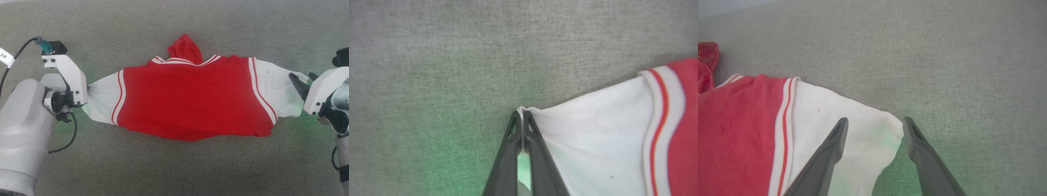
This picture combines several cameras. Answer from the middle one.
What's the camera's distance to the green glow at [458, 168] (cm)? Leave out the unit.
9.4

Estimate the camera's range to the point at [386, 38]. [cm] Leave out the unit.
8.1

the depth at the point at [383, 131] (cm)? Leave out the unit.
8.6

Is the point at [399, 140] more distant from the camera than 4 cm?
Yes.

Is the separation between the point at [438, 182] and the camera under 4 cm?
No.

